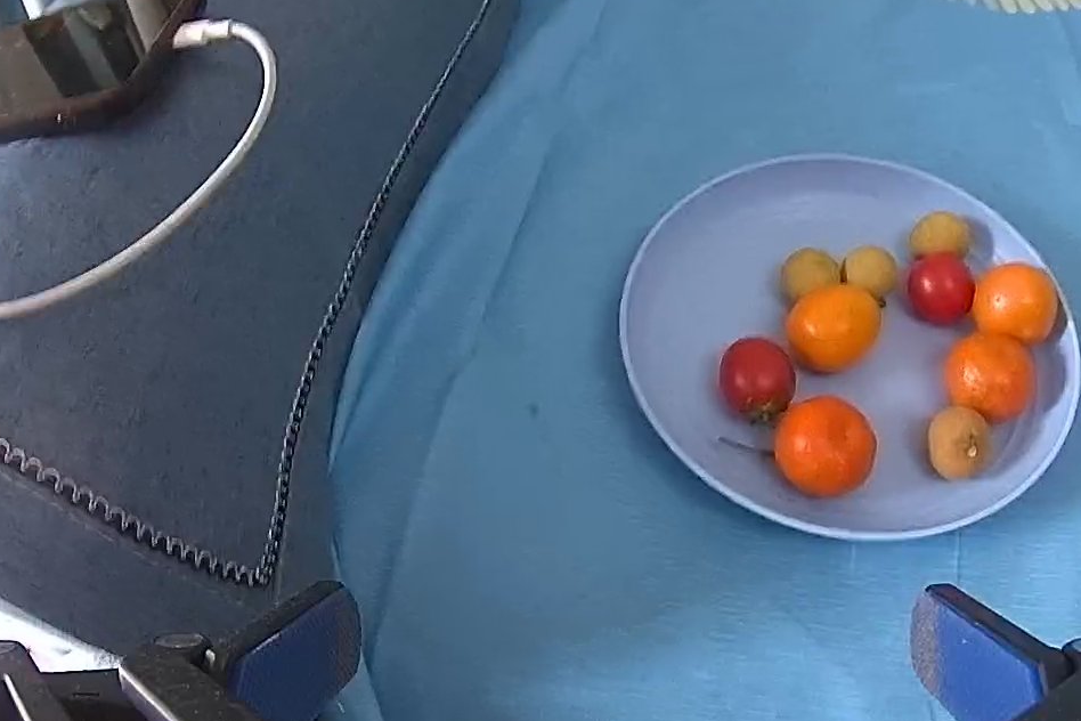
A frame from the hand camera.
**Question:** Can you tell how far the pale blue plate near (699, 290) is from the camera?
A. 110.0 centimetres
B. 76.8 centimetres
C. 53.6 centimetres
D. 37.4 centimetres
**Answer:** D

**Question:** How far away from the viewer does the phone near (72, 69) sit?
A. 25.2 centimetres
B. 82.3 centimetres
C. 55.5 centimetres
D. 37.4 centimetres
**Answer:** A

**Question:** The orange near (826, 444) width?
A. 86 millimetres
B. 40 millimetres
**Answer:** B

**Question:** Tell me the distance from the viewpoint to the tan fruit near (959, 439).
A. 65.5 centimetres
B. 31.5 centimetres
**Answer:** B

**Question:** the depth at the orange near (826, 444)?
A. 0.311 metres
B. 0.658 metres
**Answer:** A

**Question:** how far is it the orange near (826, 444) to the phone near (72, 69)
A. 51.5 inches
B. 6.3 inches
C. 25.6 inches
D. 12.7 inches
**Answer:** D

